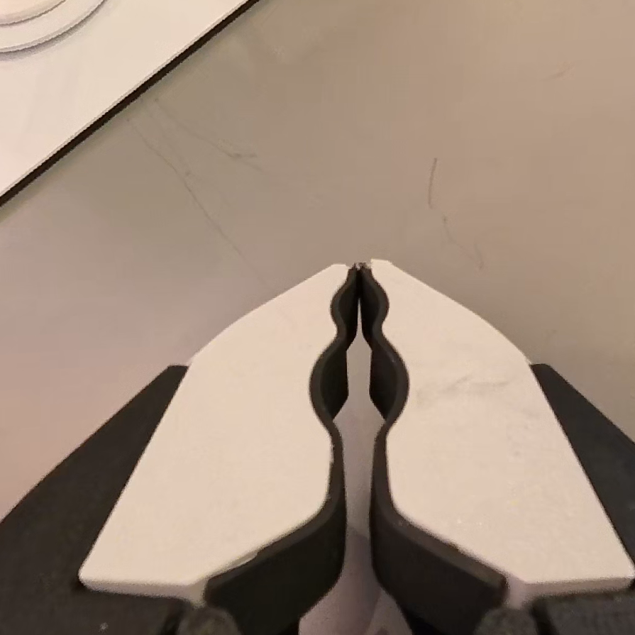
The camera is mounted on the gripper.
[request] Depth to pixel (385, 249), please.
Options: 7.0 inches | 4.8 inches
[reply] 7.0 inches
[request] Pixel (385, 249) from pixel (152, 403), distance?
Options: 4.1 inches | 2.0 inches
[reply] 4.1 inches
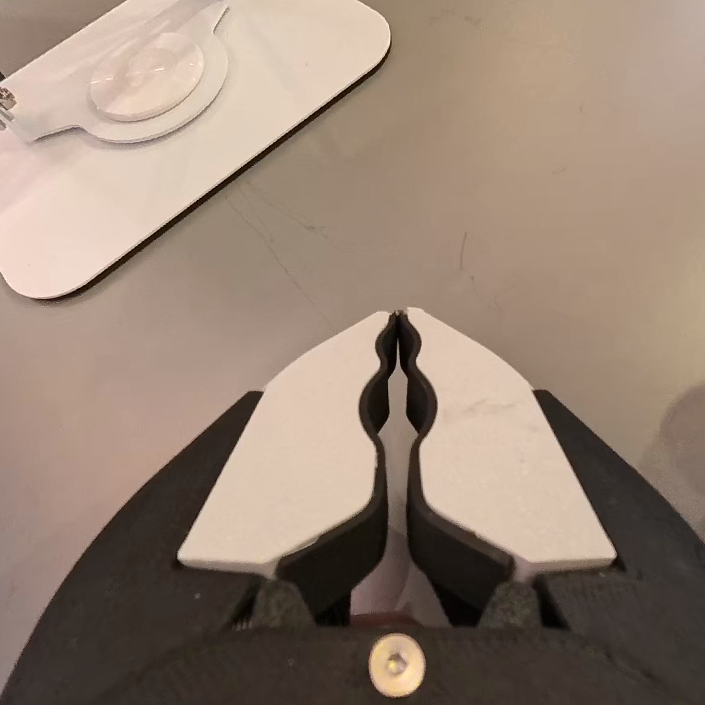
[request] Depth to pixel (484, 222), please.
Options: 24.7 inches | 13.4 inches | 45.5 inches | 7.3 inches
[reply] 7.3 inches
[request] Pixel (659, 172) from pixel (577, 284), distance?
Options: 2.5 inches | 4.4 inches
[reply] 2.5 inches
